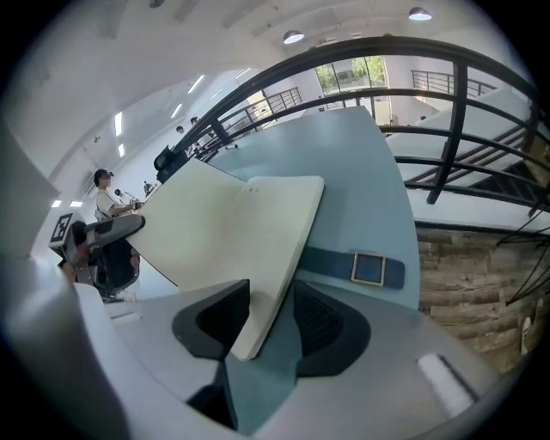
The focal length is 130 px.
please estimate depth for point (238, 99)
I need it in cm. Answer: I'd estimate 56.7 centimeters.
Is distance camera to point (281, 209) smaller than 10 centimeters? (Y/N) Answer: N.
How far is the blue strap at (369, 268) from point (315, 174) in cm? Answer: That's roughly 14.9 centimeters.
